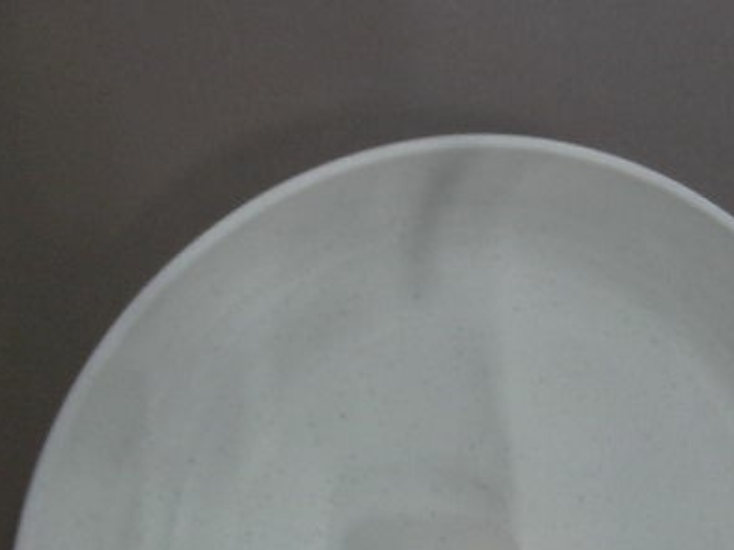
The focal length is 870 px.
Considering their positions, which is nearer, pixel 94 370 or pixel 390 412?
pixel 94 370

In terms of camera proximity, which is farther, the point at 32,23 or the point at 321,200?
the point at 32,23

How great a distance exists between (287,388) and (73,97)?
3.38 inches

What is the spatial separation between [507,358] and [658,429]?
0.042 metres

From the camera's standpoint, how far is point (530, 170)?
197 millimetres

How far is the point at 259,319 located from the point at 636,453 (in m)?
0.097

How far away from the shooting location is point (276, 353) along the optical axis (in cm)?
20.3

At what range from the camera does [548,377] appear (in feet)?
0.694

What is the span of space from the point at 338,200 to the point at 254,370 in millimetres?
44

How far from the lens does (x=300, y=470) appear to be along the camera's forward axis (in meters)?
0.205

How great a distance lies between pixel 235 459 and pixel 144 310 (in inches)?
1.71

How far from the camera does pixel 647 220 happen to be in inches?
8.00

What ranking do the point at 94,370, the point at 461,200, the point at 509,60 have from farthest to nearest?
1. the point at 509,60
2. the point at 461,200
3. the point at 94,370

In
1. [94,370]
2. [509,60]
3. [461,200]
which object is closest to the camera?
[94,370]

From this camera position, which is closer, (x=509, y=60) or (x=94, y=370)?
(x=94, y=370)

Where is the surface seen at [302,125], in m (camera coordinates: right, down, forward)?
(-0.016, -0.037, 0.215)

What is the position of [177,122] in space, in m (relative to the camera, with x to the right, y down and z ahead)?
(-0.046, -0.037, 0.212)

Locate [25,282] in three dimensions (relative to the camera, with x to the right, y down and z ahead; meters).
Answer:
(-0.078, 0.001, 0.207)

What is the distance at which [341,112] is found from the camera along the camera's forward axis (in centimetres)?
21.6

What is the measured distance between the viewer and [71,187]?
0.209m

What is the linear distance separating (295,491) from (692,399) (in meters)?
0.099

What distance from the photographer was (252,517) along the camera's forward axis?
20.4 centimetres

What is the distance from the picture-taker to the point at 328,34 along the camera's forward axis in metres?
0.217
